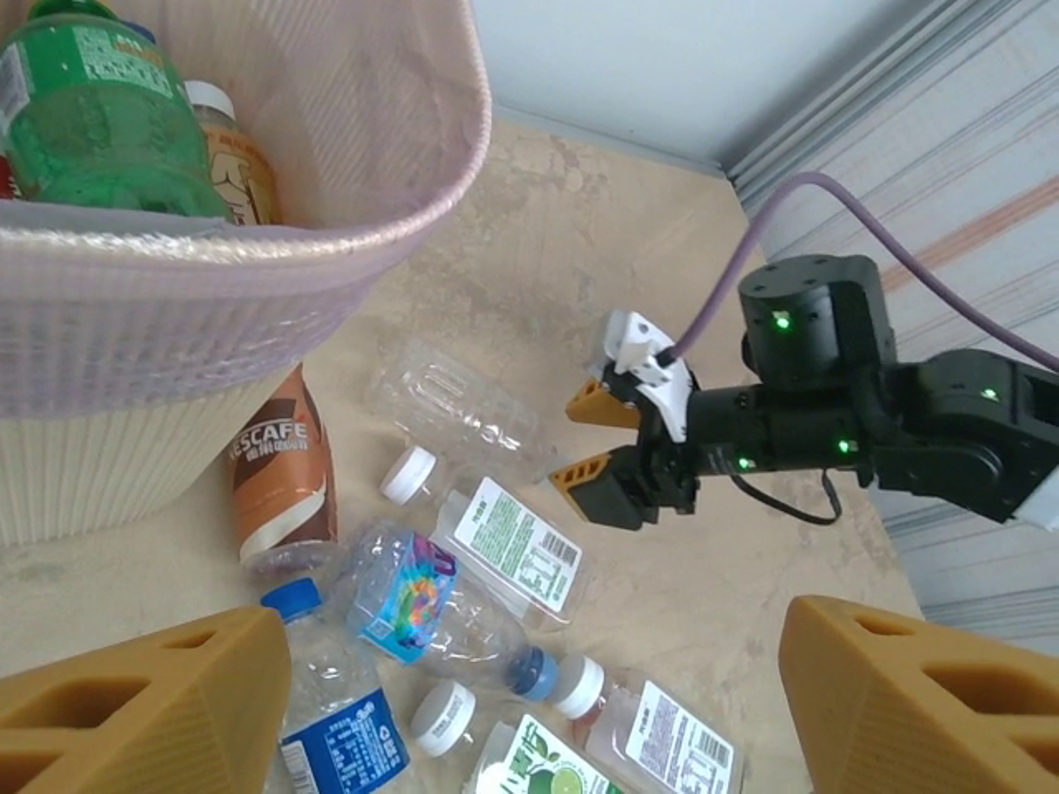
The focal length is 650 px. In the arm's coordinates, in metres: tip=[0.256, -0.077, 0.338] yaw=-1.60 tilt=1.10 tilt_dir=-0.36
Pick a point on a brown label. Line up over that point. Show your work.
Brown label: at (232, 157)
Spot straight below the gripper: (184, 733)
Gap right in the image ≈ -0.063 m (measured parallel to the ground, though from here the point appears right of the landing spot)
Gap up in the image ≈ 0.210 m
Image right, in the arm's axes = (cos(yaw), sin(yaw)) = (cos(-1.60), sin(-1.60)) = (-0.029, -1.000)
Image up, in the arm's axes = (-sin(yaw), cos(yaw)) = (1.000, -0.029)
Move = gap right × image right + gap up × image up = -0.063 × (-0.029, -1.000) + 0.210 × (1.000, -0.029) = (0.212, 0.057) m
Target = tip + move = (0.256, -0.077) + (0.212, 0.057) = (0.468, -0.020) m
Distance to move = √(0.212² + 0.057²) = 0.220 m
Lined up before the move (within 0.02 m)? 0.220 ≥ 0.02, so no
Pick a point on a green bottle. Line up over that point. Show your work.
Green bottle: at (100, 116)
Spot straight below the gripper: (184, 733)
Gap right in the image ≈ -0.100 m
Gap up in the image ≈ 0.158 m
Image right, in the arm's axes = (cos(yaw), sin(yaw)) = (cos(-1.60), sin(-1.60)) = (-0.029, -1.000)
Image up, in the arm's axes = (-sin(yaw), cos(yaw)) = (1.000, -0.029)
Move = gap right × image right + gap up × image up = -0.100 × (-0.029, -1.000) + 0.158 × (1.000, -0.029) = (0.161, 0.095) m
Target = tip + move = (0.256, -0.077) + (0.161, 0.095) = (0.417, 0.018) m
Distance to move = √(0.161² + 0.095²) = 0.187 m
Lined up before the move (within 0.02 m)? 0.187 ≥ 0.02, so no
